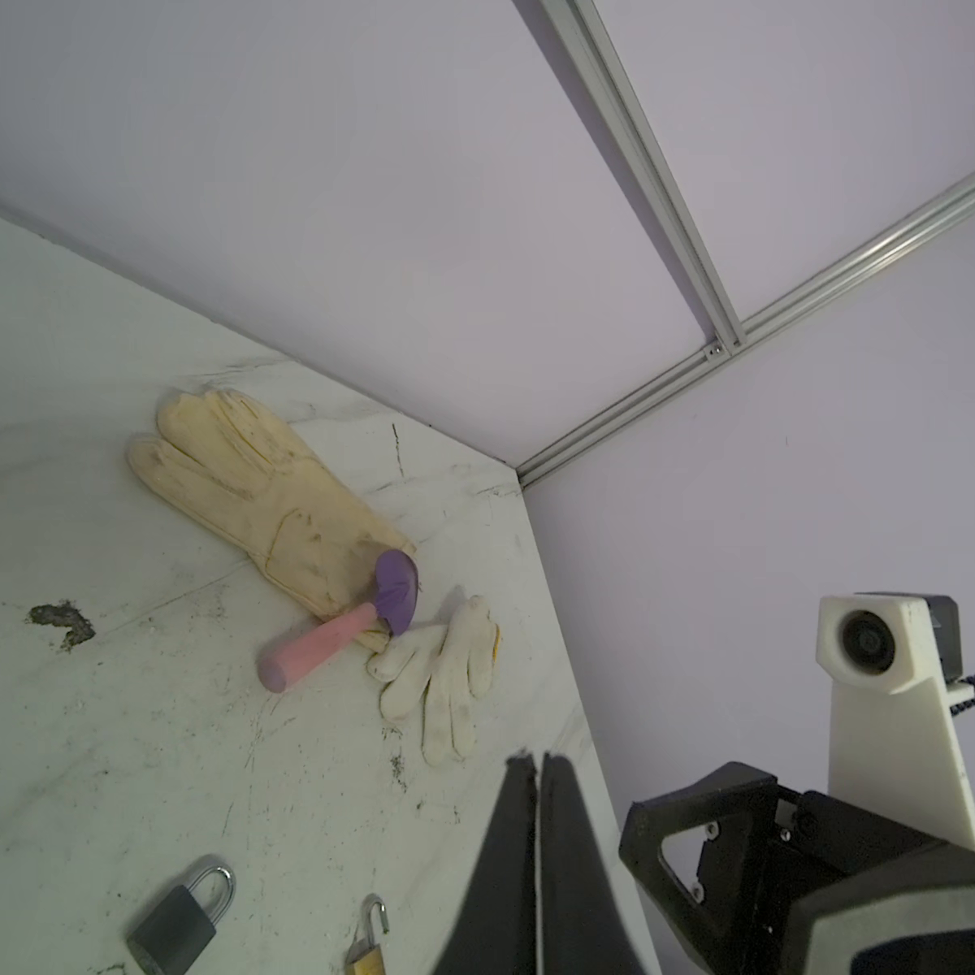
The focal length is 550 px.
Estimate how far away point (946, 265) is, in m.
0.697
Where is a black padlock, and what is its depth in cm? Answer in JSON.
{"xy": [171, 939], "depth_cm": 27.7}
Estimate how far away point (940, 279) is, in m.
0.698
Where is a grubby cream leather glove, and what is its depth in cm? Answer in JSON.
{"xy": [230, 465], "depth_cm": 43.4}
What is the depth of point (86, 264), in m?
0.421
